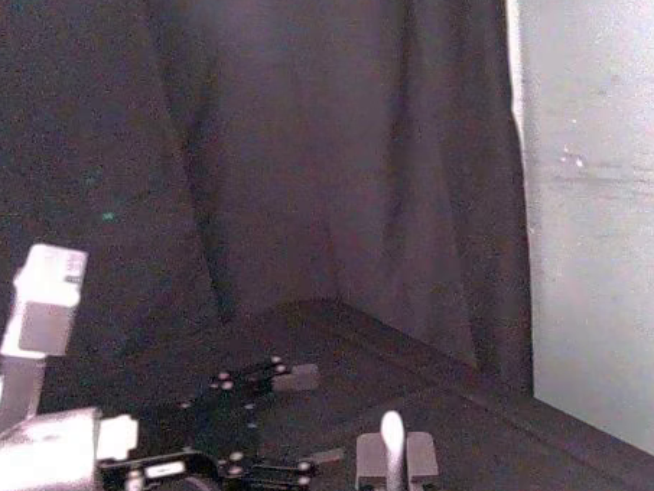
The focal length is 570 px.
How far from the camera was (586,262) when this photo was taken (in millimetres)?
816

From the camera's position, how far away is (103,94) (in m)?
0.715

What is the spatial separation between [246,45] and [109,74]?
0.588 ft

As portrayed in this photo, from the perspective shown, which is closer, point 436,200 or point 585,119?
point 585,119

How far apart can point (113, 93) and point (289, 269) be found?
350 millimetres

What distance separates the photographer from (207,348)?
31.30 inches

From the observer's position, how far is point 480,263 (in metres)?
0.893

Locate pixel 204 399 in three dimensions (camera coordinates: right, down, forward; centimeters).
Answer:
(-8.6, 10.8, 40.5)

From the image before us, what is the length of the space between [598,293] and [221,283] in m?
0.554

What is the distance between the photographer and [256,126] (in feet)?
2.635

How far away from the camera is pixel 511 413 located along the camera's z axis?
0.547 metres

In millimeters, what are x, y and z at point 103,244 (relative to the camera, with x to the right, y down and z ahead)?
(-294, -1, 762)

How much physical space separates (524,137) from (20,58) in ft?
2.257

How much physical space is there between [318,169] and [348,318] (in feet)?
0.735

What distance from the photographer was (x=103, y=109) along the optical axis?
71.9 centimetres

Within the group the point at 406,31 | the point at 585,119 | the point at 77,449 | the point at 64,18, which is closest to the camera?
the point at 77,449

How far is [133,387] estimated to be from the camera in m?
0.724

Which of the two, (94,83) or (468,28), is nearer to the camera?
(94,83)

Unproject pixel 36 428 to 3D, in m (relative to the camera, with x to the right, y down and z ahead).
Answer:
(-0.175, 0.110, 0.352)

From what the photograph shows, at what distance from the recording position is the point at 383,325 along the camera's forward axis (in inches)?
31.18

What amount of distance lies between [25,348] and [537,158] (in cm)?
75.1

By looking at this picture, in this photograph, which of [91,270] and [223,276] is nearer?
[91,270]

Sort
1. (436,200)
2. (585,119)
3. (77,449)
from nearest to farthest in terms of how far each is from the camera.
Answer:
(77,449), (585,119), (436,200)
